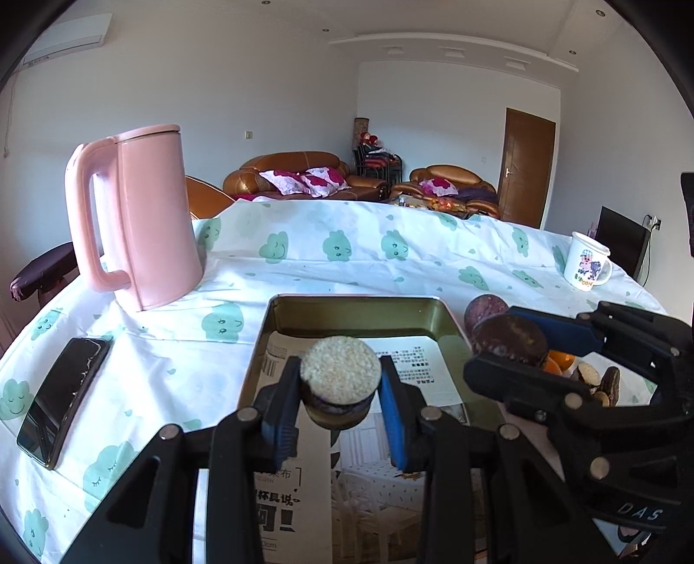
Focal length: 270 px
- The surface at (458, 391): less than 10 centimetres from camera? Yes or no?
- no
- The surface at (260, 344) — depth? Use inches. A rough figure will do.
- 7 inches
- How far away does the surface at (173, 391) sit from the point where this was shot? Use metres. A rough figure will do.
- 0.17 metres
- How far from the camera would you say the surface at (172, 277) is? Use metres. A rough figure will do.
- 0.28 metres
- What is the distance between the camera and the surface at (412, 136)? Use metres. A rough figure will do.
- 3.74 metres
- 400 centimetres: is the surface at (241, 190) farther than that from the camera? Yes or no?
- no
